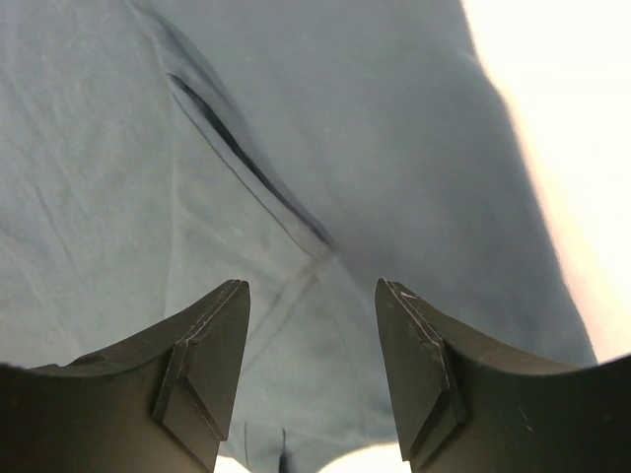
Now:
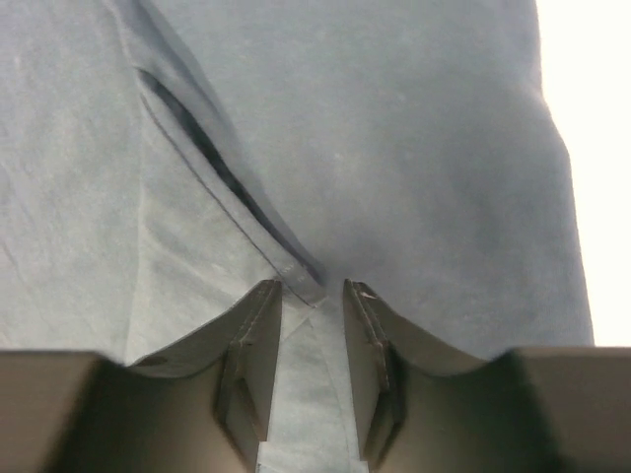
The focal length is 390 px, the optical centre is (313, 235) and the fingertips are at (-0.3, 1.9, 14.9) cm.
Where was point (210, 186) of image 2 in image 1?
[227, 160]
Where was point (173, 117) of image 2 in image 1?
[197, 108]
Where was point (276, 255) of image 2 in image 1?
[283, 216]
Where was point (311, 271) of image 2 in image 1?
[314, 230]
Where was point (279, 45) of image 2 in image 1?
[276, 48]
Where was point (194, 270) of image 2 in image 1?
[217, 235]
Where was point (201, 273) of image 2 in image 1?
[223, 238]
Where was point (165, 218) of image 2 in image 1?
[193, 191]
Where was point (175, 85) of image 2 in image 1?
[198, 85]
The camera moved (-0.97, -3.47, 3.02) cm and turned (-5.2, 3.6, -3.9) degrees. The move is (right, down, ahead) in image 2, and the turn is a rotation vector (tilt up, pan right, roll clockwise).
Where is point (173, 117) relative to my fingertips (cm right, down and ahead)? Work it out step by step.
Same point in image 1: (197, 108)
Lens distortion: small
Without the rotation = (197, 108) rotated by (5.2, -3.6, 3.9) degrees = (176, 55)
Parallax in y = 55 - 117 = -62 px
Pixels from centre = 55 - 235 = -180 px
Depth = (focal length * move down - pixels from centre * move ahead) / parallax = (390 * (-3.47) - (-180) * 3.02) / (-62) = (-1353.3 - (-543.6)) / (-62) = -809.7 / (-62) = 13.1 cm
Right of the camera = (x - centre x) * depth / focal length = (173 - 313) * 13.1 / 390 = -4.7 cm
Down from the camera = (y - centre y) * depth / focal length = (117 - 235) * 13.1 / 390 = -4.0 cm
From the fingertips = (right, down, depth) - fingertips = (-4.7, -4.0, 13.1) - (-0.3, 1.9, 14.9) = (-4.4, -5.9, -1.8) cm
Between the fingers? no
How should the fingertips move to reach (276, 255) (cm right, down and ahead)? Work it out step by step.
Same point in image 1: (283, 216)
Lens distortion: small
Without the rotation = (283, 216) rotated by (5.2, -3.6, 3.9) degrees = (260, 177)
Parallax in y = 177 - 255 = -78 px
Pixels from centre = 177 - 235 = -58 px
Depth = (focal length * move down - pixels from centre * move ahead) / parallax = (390 * (-3.47) - (-58) * 3.02) / (-78) = (-1353.3 - (-175.16)) / (-78) = -1178.14 / (-78) = 15.1 cm
Right of the camera = (x - centre x) * depth / focal length = (276 - 313) * 15.1 / 390 = -1.4 cm
Down from the camera = (y - centre y) * depth / focal length = (255 - 235) * 15.1 / 390 = 0.8 cm
From the fingertips = (right, down, depth) - fingertips = (-1.4, 0.8, 15.1) - (-0.3, 1.9, 14.9) = (-1.1, -1.1, 0.2) cm
Between the fingers? maybe
